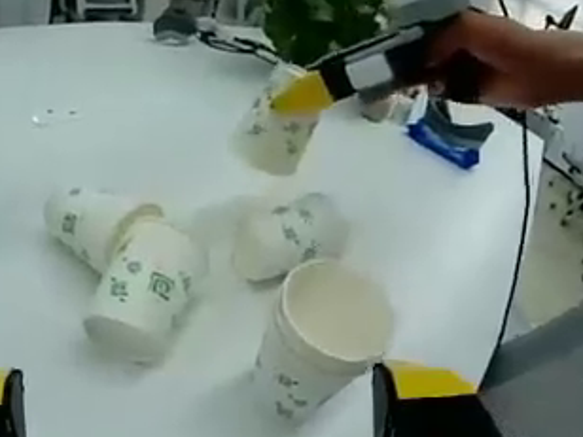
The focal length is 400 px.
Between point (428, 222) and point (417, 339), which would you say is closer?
point (417, 339)

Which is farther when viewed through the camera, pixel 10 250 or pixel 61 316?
pixel 10 250

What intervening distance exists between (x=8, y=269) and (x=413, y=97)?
0.91 m

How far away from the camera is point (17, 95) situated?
496mm

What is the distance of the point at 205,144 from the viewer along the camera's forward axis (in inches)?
21.42

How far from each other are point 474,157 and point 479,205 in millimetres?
182

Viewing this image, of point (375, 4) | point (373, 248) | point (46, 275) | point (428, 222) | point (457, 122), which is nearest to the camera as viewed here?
point (46, 275)

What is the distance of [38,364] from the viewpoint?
0.22 metres

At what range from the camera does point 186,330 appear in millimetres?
296

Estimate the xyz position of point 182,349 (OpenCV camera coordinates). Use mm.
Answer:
(-77, 99, 282)

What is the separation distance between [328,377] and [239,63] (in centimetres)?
90.5

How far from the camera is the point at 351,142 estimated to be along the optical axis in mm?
727

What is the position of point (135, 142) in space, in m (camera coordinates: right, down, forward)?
(-0.204, -0.100, 0.491)

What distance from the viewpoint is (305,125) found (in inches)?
13.74

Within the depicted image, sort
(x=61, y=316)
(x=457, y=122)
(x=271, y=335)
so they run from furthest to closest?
(x=457, y=122), (x=61, y=316), (x=271, y=335)

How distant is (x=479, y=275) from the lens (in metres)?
0.50

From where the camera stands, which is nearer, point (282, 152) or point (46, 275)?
point (46, 275)

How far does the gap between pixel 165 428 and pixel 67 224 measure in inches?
6.85

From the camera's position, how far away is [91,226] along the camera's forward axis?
0.892ft

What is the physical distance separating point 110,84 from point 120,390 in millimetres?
569

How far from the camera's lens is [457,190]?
71.4cm

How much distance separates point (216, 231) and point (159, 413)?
8.09 inches

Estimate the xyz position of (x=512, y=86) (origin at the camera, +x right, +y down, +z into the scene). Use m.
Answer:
(0.184, -0.098, 0.276)
